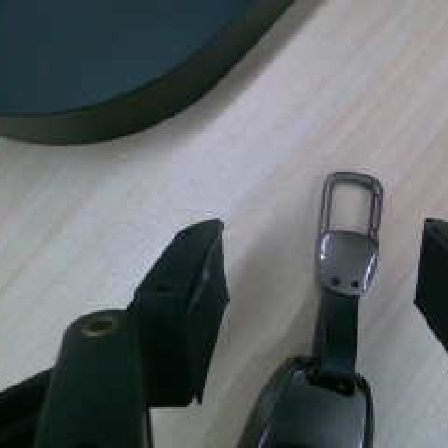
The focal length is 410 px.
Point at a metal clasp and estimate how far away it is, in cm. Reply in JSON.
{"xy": [348, 247], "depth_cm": 13.8}
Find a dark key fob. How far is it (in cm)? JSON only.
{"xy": [312, 415], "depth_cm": 12.0}
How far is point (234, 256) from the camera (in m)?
0.143
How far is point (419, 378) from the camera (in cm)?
14.5
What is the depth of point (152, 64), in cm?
14.7
